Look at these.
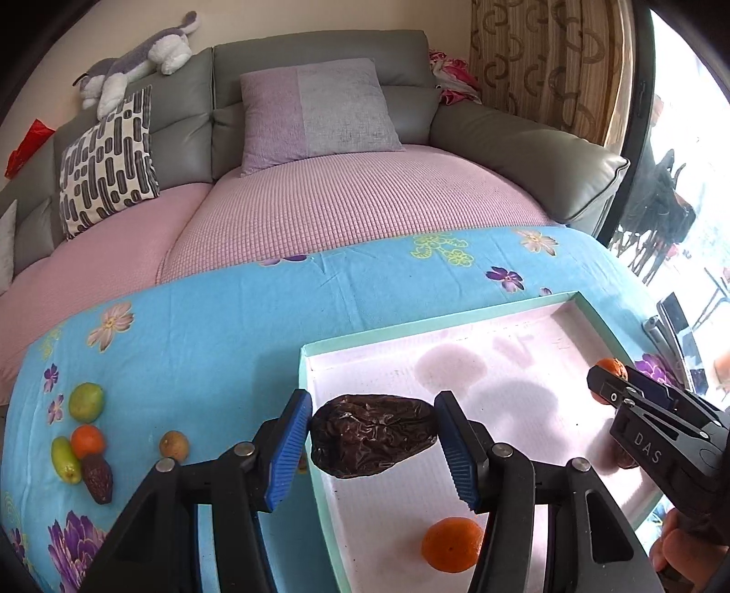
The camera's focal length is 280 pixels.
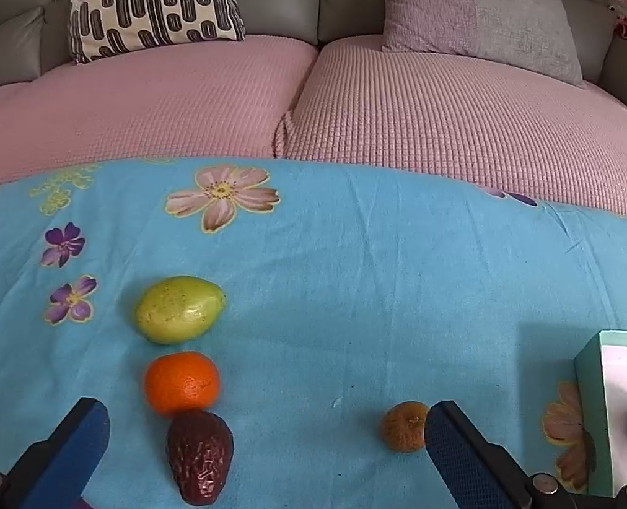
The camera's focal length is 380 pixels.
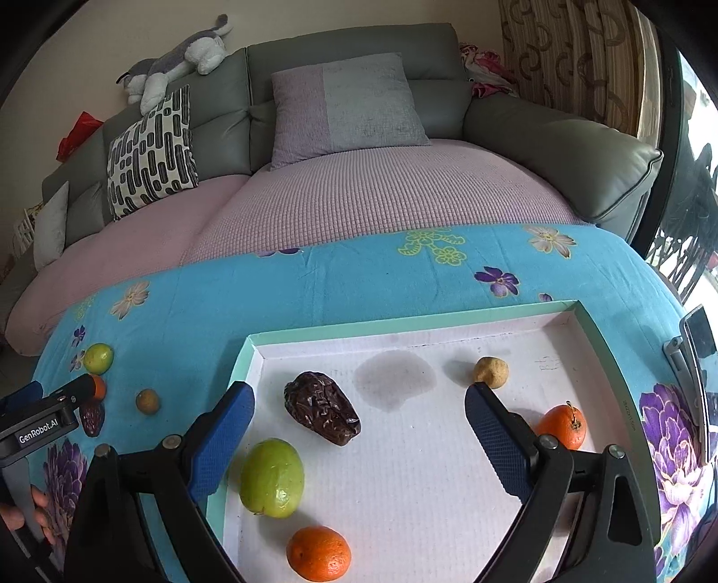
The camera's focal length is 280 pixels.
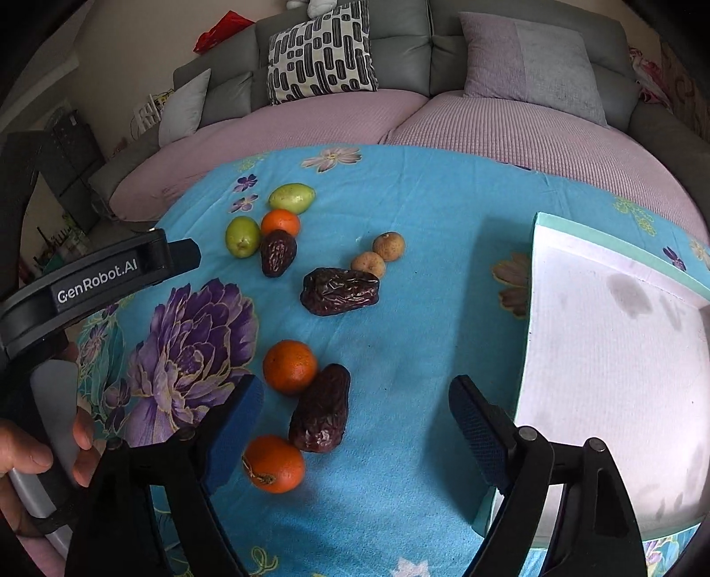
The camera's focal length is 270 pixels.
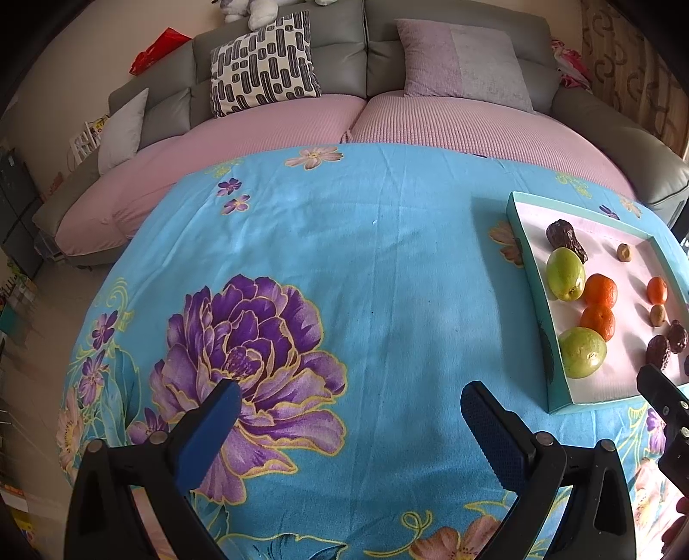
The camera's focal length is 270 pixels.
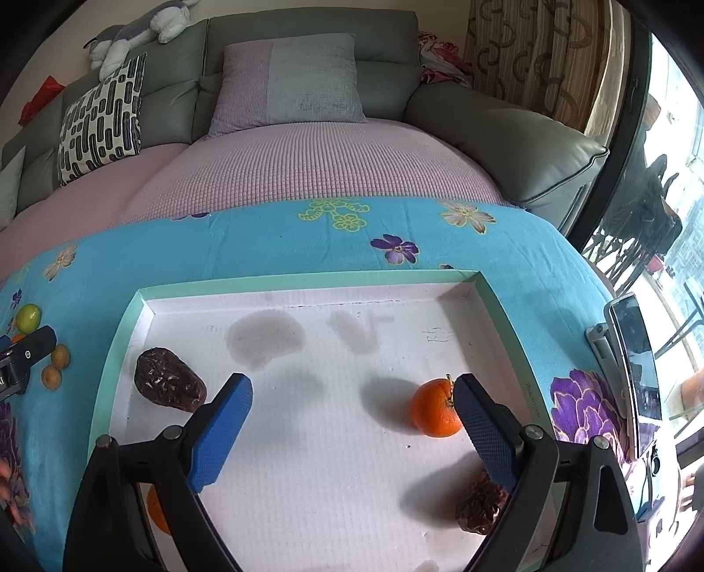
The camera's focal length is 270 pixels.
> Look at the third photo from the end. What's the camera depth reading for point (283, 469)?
Roughly 12.1 centimeters.
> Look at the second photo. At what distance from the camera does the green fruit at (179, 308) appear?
19.5 centimeters.
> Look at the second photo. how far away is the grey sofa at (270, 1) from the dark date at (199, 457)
roughly 86.1 centimeters
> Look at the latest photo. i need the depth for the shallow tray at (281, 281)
19.4 centimeters or so.
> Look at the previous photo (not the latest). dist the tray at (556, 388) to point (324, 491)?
I'd say 17.1 centimeters.
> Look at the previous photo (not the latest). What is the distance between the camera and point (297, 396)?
The depth is 17.4 centimeters.
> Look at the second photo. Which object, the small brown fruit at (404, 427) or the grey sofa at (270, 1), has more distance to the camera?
The grey sofa is the farther one.
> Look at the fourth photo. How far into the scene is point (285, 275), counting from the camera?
It's roughly 23.7 centimeters from the lens.
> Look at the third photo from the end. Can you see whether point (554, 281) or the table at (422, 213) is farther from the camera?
The table at (422, 213) is deeper.
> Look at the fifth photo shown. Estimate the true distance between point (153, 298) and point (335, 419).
Somewhere around 23.4 centimeters.
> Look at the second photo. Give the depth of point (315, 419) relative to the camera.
17.9 centimeters.
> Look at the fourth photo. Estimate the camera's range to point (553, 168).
I'd estimate 28.8 centimeters.
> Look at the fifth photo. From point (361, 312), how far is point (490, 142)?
Approximately 43.8 centimeters.
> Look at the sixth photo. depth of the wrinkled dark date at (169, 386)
About 13.2 centimeters.
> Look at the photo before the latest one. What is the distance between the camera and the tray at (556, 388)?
That's 13.6 centimeters.
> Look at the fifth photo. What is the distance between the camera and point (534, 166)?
I'd estimate 32.1 centimeters.
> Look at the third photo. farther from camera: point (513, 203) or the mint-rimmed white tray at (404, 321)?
Point (513, 203) is the more distant one.
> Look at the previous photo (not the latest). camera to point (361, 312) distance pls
Somewhere near 20.5 centimeters.
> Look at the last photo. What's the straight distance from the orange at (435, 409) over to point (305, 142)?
About 50.0 centimeters.
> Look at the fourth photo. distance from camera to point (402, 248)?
21.2 centimeters, roughly.
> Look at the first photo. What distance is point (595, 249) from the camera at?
36.7 centimeters or so.
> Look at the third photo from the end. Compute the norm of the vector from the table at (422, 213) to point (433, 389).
Roughly 17.0 centimeters in a straight line.
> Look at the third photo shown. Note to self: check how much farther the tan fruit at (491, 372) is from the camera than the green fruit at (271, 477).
I'd say 4.4 centimeters.
